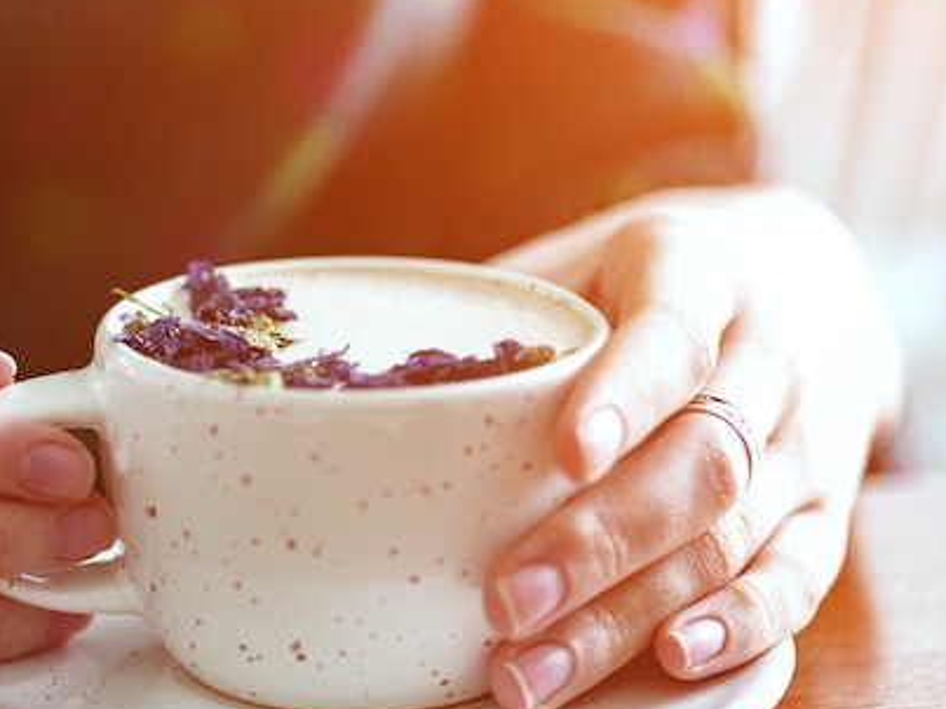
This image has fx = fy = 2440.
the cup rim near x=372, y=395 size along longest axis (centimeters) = 9
